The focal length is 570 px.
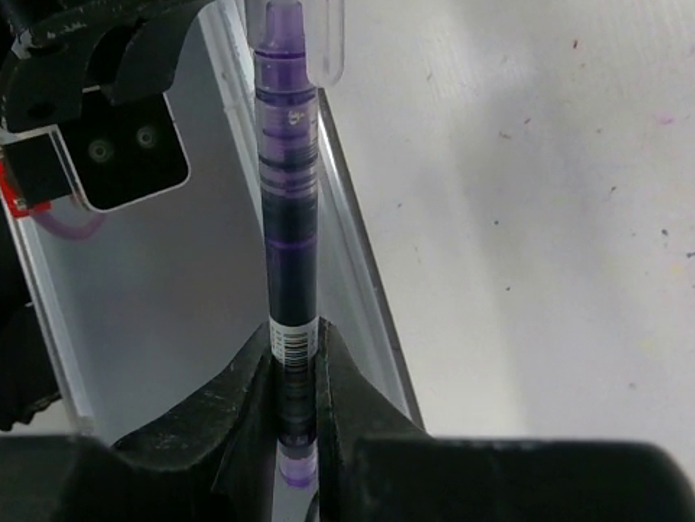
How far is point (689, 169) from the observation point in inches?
10.45

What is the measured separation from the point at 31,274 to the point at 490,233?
657mm

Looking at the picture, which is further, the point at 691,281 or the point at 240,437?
the point at 691,281

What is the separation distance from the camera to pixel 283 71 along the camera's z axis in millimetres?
83

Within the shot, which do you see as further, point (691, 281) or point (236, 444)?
point (691, 281)

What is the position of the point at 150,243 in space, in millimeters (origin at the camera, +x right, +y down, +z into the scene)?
(-194, -17, 552)

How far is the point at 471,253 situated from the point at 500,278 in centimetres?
2.2

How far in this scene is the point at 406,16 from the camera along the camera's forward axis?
0.336 meters

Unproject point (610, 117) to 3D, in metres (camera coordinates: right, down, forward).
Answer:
(0.127, -0.069, 0.281)

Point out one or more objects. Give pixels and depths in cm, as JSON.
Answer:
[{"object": "dark pen", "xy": [291, 210], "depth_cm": 9.5}, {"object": "translucent cap", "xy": [315, 9], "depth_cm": 7.8}]

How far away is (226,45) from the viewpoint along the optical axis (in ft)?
1.404

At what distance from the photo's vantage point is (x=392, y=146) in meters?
0.360

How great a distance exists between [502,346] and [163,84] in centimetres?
24.7

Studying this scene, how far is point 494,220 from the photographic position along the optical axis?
1.077ft

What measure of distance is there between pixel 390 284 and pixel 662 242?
0.532 feet

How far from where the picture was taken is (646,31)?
26.5 centimetres

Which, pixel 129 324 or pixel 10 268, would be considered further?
pixel 10 268

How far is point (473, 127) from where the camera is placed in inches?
12.78
